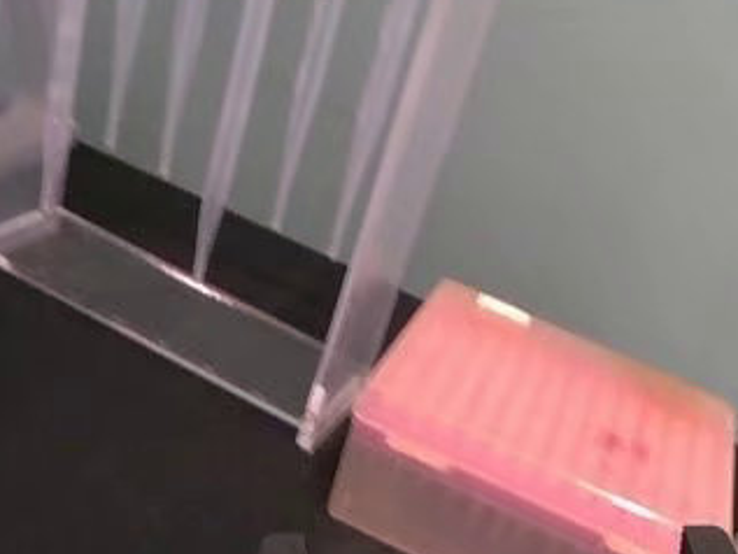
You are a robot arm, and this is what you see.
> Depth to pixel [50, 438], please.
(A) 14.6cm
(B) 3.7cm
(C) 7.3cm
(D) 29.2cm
(D)
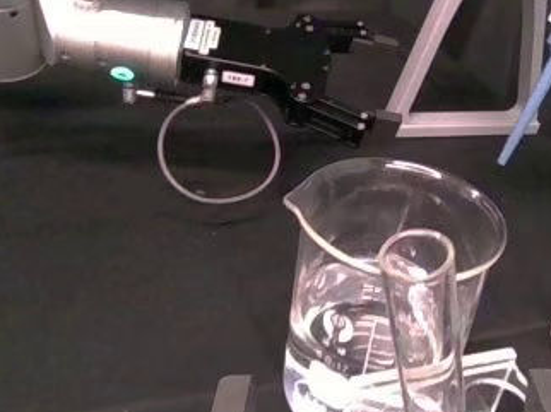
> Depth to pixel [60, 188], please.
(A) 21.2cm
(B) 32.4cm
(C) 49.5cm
(C)
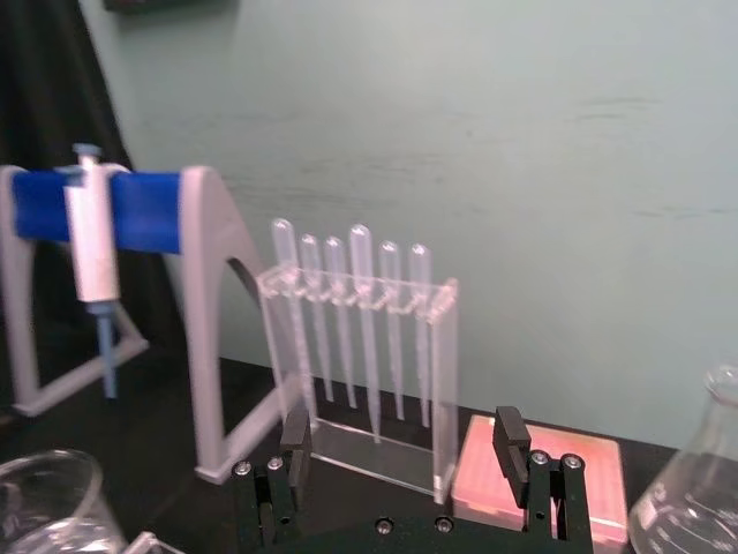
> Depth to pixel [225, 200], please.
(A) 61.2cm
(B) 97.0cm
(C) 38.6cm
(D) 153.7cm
(C)
